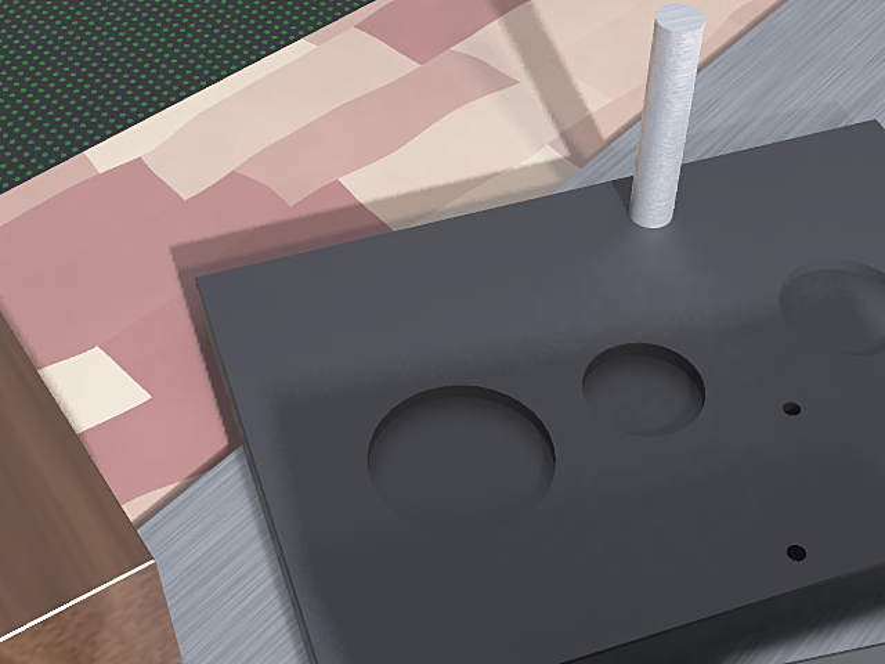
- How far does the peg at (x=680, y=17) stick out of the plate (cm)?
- 6.0 cm
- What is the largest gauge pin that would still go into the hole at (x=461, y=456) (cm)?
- 4.2 cm
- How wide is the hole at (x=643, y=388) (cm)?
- 2.8 cm
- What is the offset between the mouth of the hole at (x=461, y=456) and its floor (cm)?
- 0.4 cm
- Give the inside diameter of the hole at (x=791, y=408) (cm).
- 0.4 cm
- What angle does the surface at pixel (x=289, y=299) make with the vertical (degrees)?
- 90°
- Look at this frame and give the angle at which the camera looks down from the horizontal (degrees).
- 47°
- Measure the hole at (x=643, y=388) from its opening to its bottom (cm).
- 0.5 cm
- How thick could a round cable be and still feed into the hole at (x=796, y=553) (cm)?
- 0.4 cm
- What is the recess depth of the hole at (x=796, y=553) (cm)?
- 0.5 cm
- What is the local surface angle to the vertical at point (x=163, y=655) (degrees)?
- 0°
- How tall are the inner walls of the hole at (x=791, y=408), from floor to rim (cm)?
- 0.3 cm
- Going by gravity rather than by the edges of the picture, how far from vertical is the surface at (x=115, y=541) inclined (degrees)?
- 90°
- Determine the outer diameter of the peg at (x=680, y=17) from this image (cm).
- 1.1 cm
